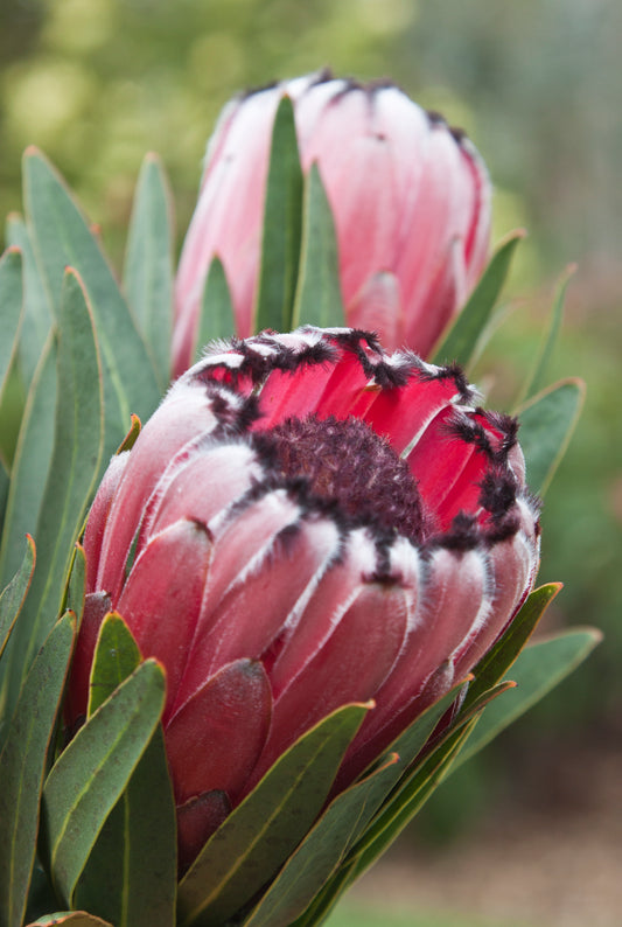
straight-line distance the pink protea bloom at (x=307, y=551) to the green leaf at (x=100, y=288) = 14.5 cm
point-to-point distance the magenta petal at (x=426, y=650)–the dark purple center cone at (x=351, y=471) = 3.3 cm
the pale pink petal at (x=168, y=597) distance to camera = 22.8 cm
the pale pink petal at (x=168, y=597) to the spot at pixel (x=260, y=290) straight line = 13.7 cm
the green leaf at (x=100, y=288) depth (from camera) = 34.6 cm
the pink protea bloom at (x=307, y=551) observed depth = 22.1 cm
